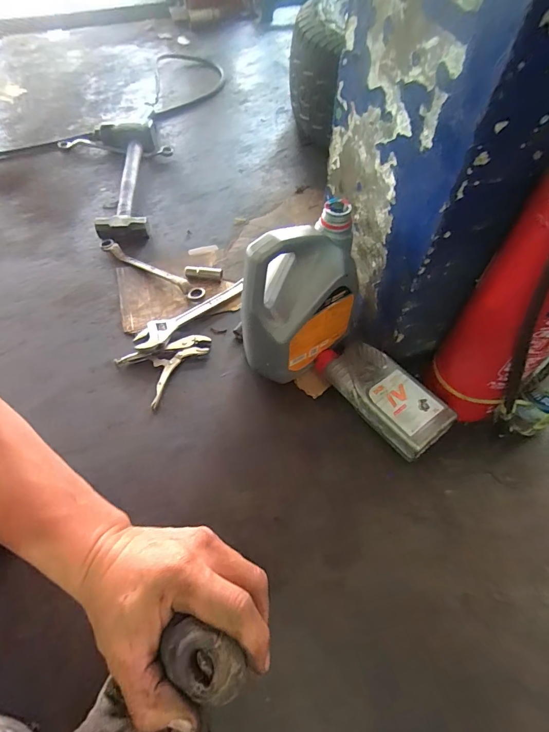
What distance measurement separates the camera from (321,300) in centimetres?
59.5

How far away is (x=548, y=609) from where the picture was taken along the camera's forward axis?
532 mm

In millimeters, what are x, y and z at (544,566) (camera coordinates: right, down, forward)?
(382, 284, 560)

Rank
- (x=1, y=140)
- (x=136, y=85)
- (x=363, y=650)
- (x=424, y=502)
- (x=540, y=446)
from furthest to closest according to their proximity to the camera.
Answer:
(x=136, y=85) → (x=1, y=140) → (x=540, y=446) → (x=424, y=502) → (x=363, y=650)

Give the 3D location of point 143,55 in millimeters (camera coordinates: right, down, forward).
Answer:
(-494, -1172, 1493)

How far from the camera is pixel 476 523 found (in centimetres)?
58.6

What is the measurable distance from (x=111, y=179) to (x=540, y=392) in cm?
112.4

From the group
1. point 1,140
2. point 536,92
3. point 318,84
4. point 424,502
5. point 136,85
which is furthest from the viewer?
point 136,85

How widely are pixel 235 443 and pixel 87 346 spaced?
1.225ft

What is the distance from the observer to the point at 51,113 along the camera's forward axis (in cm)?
132.8

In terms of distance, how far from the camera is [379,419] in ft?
2.073

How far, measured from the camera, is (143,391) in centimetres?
71.3

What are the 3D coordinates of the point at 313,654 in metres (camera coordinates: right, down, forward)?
(0.050, 0.364, 0.500)

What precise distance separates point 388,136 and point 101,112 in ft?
3.748

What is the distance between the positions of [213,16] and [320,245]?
179.5 centimetres

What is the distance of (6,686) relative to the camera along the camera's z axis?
0.485m

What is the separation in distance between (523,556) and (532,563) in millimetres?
14

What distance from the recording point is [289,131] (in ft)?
4.034

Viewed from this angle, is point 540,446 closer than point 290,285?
No

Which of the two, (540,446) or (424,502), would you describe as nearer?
(424,502)

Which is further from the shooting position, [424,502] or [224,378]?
[224,378]

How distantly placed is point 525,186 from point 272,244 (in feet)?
0.986

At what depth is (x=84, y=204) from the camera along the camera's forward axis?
3.423ft
